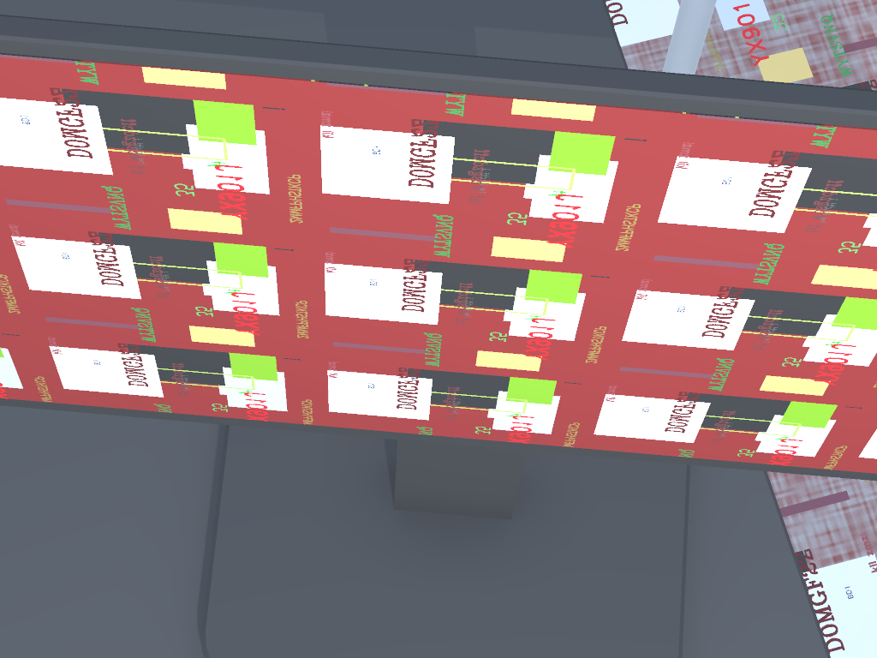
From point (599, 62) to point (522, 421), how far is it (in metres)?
0.32

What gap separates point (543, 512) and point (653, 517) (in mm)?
52

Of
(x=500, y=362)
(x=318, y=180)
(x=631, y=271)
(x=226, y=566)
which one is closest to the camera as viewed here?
(x=318, y=180)

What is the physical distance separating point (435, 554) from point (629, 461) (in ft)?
0.34

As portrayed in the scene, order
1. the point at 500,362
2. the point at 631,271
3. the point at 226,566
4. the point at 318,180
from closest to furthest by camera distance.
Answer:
the point at 318,180, the point at 631,271, the point at 500,362, the point at 226,566

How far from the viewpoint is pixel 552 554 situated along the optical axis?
1.09 metres

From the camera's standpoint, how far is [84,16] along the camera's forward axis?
119.5 centimetres

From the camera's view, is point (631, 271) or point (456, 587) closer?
point (631, 271)

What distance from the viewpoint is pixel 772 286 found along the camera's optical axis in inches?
30.94

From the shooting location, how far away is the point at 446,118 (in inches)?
27.06

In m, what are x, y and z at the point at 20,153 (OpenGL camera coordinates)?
(-0.130, 0.055, -0.734)

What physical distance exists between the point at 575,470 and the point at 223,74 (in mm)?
473

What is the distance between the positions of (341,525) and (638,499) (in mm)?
139

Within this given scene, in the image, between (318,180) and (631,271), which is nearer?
(318,180)

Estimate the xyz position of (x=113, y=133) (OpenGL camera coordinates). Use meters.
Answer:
(-0.099, 0.059, -0.715)

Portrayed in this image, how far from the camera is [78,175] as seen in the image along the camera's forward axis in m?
0.75

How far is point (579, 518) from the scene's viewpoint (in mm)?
1099

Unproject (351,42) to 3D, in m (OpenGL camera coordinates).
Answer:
(-0.044, 0.145, -1.195)

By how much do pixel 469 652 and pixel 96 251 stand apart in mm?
347

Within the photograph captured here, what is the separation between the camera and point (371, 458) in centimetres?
110.6

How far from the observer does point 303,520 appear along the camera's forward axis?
1.09 meters

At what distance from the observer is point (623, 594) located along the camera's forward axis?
1.09m
